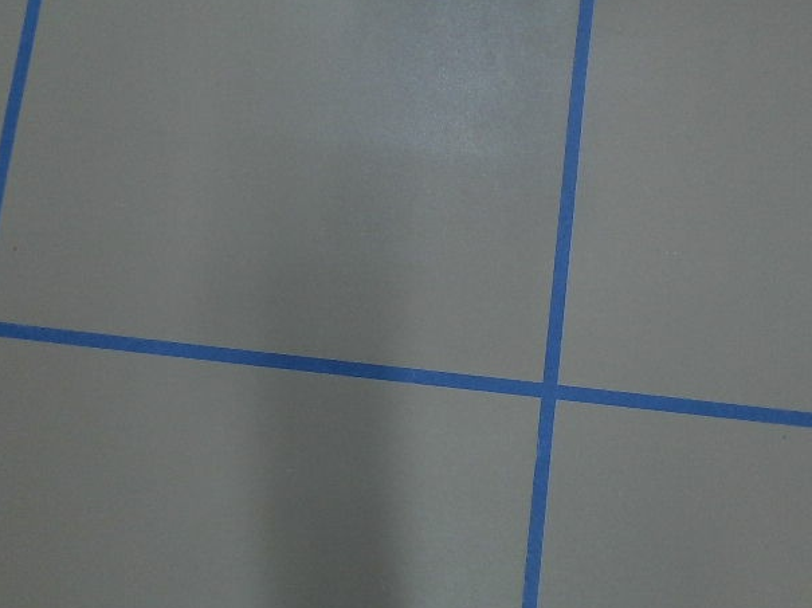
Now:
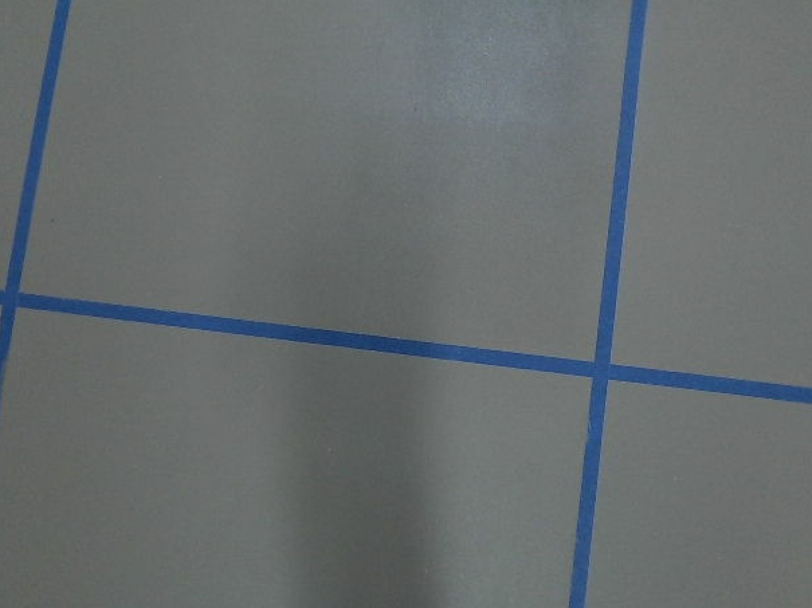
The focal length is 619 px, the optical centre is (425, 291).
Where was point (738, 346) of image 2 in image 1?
[677, 367]
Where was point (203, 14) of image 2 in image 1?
[166, 48]
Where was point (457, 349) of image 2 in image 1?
[412, 372]
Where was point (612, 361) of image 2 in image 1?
[559, 382]
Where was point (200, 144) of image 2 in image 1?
[162, 174]
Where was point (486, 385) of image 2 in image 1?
[440, 407]
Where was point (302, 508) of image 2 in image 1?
[261, 529]
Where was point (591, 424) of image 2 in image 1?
[540, 443]
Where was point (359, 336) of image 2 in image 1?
[317, 360]
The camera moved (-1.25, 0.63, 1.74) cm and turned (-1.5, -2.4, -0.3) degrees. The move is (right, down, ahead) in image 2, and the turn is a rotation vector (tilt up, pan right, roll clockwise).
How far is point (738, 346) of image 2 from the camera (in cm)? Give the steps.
Match in image 1: (677, 367)
Lens distortion: small
Without the rotation = (677, 367) rotated by (1.5, 2.4, 0.3) degrees = (707, 353)
Parallax in x = 707 - 738 = -31 px
Pixels from centre = 707 - 425 = 282 px
Depth = (focal length * move right - pixels from centre * move ahead) / parallax = (619 * (-1.25) - 282 * 1.74) / (-31) = (-773.75 - 490.68) / (-31) = -1264.43 / (-31) = 40.8 cm
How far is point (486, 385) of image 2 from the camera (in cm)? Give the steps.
Match in image 1: (440, 407)
Lens distortion: small
Without the rotation = (440, 407) rotated by (1.5, 2.4, 0.3) degrees = (465, 391)
Parallax in x = 465 - 486 = -21 px
Pixels from centre = 465 - 425 = 40 px
Depth = (focal length * move right - pixels from centre * move ahead) / parallax = (619 * (-1.25) - 40 * 1.74) / (-21) = (-773.75 - 69.6) / (-21) = -843.35 / (-21) = 40.2 cm
